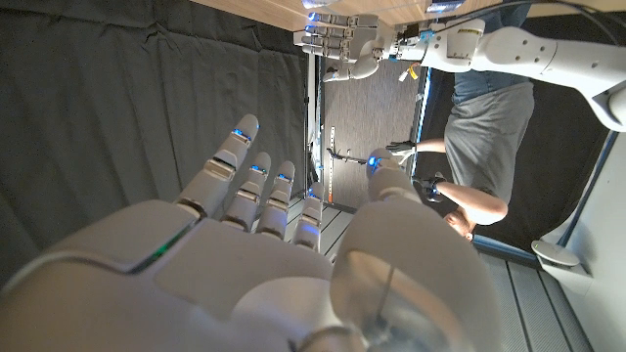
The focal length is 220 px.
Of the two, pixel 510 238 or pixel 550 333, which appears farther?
pixel 510 238

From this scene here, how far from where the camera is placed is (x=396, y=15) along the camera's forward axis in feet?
2.356

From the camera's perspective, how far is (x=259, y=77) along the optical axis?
0.975m

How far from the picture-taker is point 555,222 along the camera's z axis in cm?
163.0

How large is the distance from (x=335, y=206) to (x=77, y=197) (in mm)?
2488

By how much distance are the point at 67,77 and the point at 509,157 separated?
1.509 m

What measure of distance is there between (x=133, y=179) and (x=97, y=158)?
0.106 meters

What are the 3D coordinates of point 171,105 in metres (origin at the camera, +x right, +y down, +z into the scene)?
(-0.452, -0.233, 0.717)

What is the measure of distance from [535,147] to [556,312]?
3.399ft

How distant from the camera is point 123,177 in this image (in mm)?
665

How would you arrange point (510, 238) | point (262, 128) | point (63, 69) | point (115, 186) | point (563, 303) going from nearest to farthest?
point (63, 69) < point (115, 186) < point (262, 128) < point (563, 303) < point (510, 238)

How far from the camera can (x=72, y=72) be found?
1.688 feet

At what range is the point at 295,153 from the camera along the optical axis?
137.5 cm

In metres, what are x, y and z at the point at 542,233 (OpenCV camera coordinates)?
(1.820, 0.374, 1.691)

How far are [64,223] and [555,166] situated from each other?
2.552 metres

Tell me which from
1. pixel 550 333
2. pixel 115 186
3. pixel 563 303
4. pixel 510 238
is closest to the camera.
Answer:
pixel 115 186

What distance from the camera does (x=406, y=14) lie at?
2.331ft

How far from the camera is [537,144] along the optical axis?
4.936ft

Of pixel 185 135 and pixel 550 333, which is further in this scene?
pixel 550 333

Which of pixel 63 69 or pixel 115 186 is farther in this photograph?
pixel 115 186

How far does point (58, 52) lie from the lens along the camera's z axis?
1.600ft

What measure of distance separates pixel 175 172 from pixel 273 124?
0.519m

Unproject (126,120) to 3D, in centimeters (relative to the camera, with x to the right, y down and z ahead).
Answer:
(-52.9, -16.2, 63.1)
